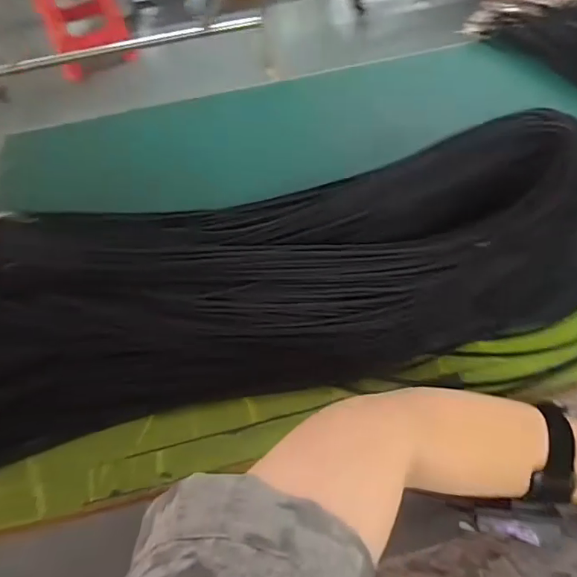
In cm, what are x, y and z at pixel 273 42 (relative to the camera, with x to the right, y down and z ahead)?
(-6.3, -106.9, 205.9)

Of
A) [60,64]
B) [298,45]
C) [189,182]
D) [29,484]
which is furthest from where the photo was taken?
[298,45]

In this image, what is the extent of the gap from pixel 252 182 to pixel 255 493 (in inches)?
30.41

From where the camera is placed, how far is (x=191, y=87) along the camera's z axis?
2.07m

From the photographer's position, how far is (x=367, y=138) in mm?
949

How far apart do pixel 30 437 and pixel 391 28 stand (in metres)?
2.38

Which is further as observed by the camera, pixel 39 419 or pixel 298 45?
pixel 298 45

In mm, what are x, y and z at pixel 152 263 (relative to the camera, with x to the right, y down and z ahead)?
(-154, -29, 553)

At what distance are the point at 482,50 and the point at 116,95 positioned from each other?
1.66 m

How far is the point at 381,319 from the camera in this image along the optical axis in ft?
1.54

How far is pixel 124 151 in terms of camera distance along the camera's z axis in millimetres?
779

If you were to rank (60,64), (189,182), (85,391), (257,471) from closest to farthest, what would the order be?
1. (257,471)
2. (85,391)
3. (189,182)
4. (60,64)

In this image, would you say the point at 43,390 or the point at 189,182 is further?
the point at 189,182

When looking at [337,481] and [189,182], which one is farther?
[189,182]

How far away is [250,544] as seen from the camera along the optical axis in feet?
0.69

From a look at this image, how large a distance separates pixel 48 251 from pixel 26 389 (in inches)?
5.59

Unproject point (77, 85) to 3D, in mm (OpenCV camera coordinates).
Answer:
(-850, -823, 1957)

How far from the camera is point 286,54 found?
2.14 meters

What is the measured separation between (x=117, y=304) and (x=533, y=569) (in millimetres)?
483

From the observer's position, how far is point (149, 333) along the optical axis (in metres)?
0.56

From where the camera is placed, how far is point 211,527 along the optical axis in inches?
8.60

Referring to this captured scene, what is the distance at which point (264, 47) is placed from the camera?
2.02 m

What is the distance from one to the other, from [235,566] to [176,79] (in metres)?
2.14
